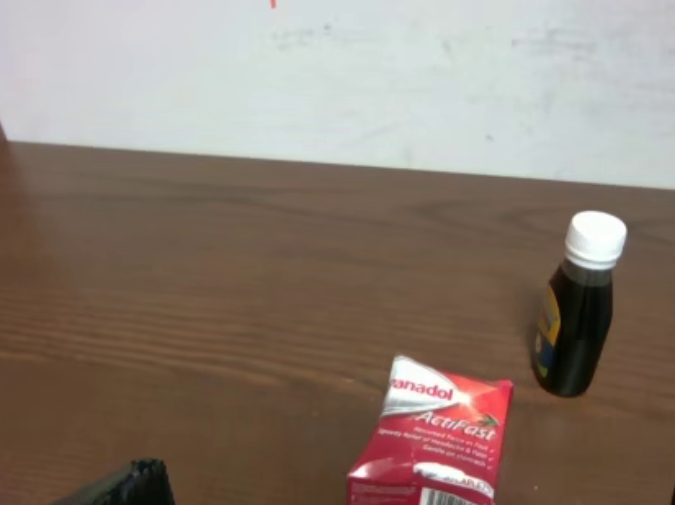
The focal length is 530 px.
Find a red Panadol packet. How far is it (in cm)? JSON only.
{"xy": [424, 476], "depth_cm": 24.0}
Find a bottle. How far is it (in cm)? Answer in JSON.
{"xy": [572, 329], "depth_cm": 29.6}
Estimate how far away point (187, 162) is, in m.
0.597
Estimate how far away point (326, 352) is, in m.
0.357
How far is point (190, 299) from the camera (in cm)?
39.6
